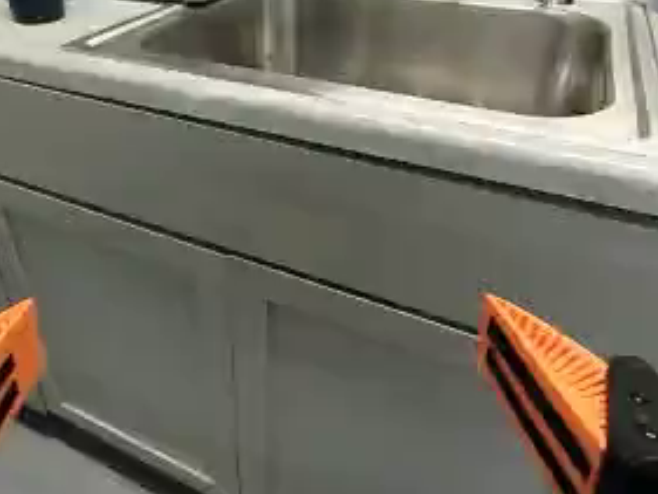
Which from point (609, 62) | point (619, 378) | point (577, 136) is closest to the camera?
point (619, 378)

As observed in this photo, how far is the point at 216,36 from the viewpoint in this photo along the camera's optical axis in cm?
81.8

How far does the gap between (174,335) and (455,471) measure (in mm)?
396

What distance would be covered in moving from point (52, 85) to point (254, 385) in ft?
1.533

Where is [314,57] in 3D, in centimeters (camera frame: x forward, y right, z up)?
(95.7, -2.6, 33.2)

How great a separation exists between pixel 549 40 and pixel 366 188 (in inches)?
18.61

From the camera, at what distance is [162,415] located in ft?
3.066

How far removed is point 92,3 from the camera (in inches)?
30.54

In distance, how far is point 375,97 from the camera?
1.748 feet

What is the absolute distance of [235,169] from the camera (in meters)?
0.575

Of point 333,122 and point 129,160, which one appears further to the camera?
point 129,160

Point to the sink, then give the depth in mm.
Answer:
(422,50), 893 mm

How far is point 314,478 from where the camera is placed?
33.77 inches

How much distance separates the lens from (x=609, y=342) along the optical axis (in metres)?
0.533

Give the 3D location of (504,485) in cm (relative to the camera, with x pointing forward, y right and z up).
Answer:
(70.2, 19.6, -27.0)

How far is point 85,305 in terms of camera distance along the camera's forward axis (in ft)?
2.752

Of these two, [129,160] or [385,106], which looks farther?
[129,160]

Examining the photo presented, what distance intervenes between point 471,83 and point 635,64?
11.34 inches
